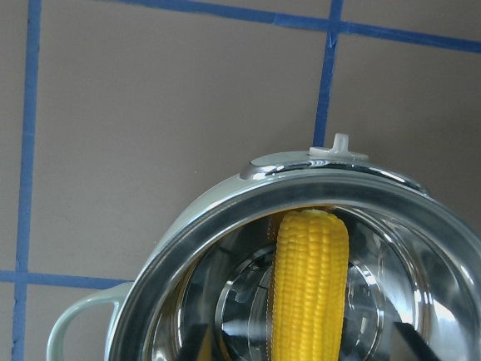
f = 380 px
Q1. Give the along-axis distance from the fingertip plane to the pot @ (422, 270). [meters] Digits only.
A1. 0.111

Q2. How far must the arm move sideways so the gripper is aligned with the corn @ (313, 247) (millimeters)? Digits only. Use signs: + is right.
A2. 16

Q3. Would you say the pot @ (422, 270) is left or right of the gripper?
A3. right

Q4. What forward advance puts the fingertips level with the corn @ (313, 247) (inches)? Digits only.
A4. 3.5

